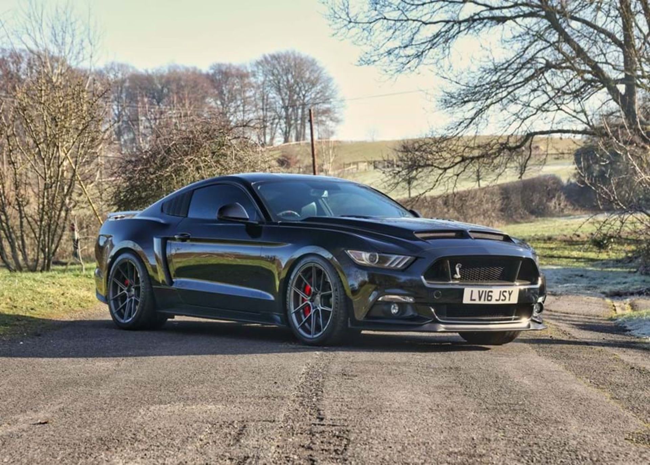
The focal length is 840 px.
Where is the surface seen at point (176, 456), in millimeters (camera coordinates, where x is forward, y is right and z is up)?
(3602, -632, -953)

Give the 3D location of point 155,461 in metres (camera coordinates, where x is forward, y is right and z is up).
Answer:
(3.52, -0.70, -0.96)

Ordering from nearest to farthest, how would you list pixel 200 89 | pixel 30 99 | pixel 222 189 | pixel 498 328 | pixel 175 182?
pixel 498 328, pixel 222 189, pixel 30 99, pixel 175 182, pixel 200 89

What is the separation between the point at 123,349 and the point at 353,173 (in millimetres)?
61925

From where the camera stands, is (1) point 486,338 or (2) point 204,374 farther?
(1) point 486,338

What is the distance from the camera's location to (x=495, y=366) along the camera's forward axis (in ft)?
19.6

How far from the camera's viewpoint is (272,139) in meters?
62.1

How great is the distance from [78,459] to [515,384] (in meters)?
2.80

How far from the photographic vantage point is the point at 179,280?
827 centimetres

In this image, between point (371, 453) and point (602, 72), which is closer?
point (371, 453)

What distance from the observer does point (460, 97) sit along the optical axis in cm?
2542

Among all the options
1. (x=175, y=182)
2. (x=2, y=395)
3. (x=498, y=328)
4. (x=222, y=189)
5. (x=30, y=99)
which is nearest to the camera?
(x=2, y=395)

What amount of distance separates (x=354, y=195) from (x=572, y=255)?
72.6 ft

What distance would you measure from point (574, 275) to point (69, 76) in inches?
511

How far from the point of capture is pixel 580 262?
25719 millimetres

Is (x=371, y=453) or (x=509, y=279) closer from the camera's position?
(x=371, y=453)

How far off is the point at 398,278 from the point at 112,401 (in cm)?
260

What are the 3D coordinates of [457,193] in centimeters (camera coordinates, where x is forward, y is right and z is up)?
(3462, 544, 161)

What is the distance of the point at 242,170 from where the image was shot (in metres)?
21.1

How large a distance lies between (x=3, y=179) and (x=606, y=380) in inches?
509

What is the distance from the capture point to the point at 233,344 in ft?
23.3

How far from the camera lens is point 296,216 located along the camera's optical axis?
7637 millimetres

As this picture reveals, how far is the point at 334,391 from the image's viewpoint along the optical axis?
487cm
